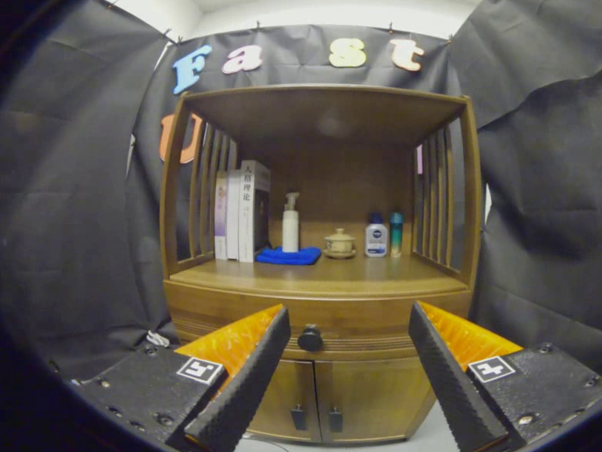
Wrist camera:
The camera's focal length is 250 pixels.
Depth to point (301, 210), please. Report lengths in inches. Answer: roughly 29.3 in
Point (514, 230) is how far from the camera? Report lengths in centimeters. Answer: roughly 66.0 cm
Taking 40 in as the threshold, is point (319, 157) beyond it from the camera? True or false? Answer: false
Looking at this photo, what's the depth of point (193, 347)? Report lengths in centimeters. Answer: roughly 9.0 cm
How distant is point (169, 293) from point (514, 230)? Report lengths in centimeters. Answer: roughly 106.0 cm
